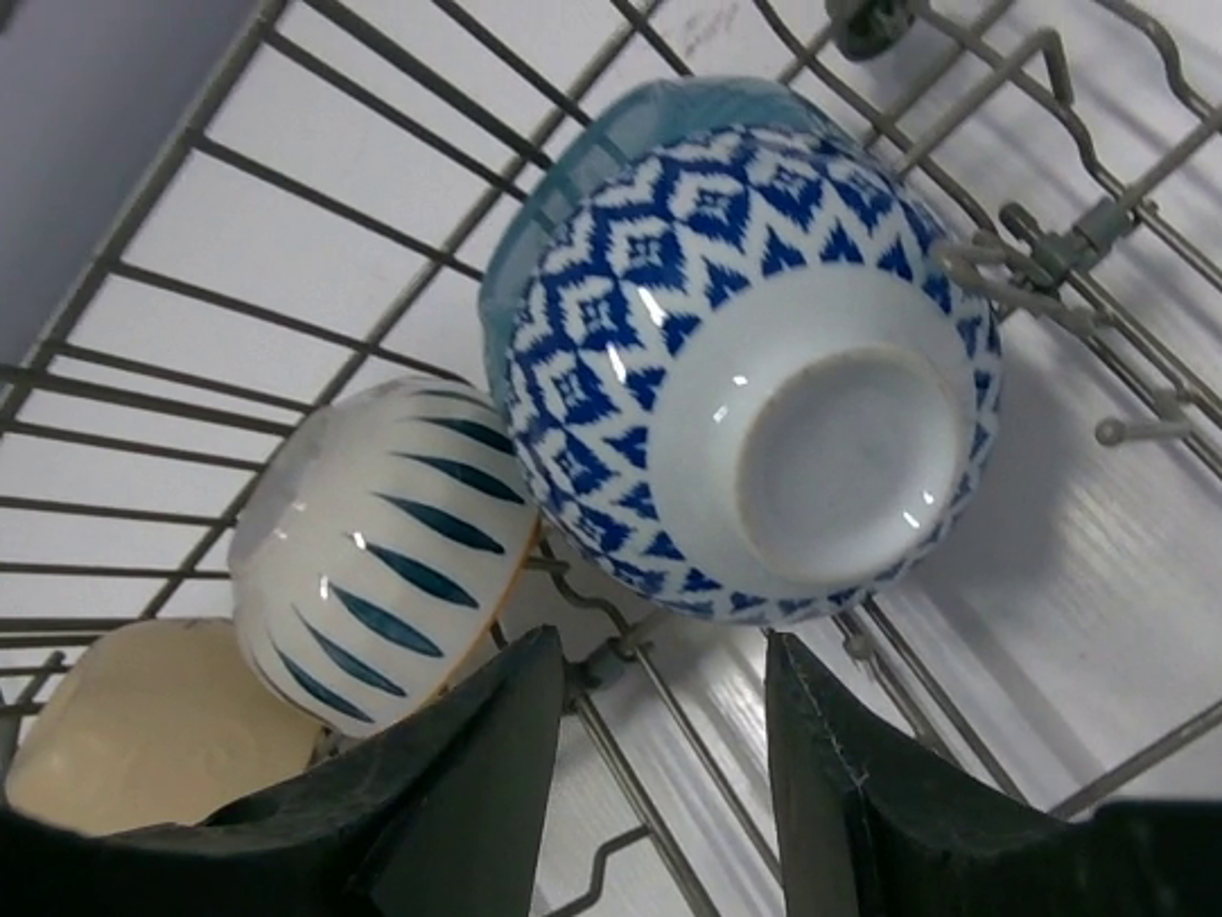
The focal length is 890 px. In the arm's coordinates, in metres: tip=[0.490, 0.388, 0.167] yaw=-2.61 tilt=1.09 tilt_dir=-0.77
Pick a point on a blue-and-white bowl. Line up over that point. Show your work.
Blue-and-white bowl: at (730, 339)
Going straight down, the gripper lands at: (880, 659)
Offset right in the image ≈ 0.011 m, ignoring height (the point only appears left of the landing spot because of the viewpoint)
Offset up in the image ≈ 0.054 m
Image right, in the arm's axes = (cos(yaw), sin(yaw)) = (cos(-2.61), sin(-2.61)) = (-0.862, -0.507)
Image up, in the arm's axes = (-sin(yaw), cos(yaw)) = (0.507, -0.862)
Move = offset right × image right + offset up × image up = 0.011 × (-0.862, -0.507) + 0.054 × (0.507, -0.862) = (0.018, -0.052) m
Target = tip + move = (0.490, 0.388) + (0.018, -0.052) = (0.508, 0.336) m
Distance to move = √(0.018² + (-0.052)²) = 0.055 m
Already lined up (within 0.02 m)? 0.055 ≥ 0.02, so no
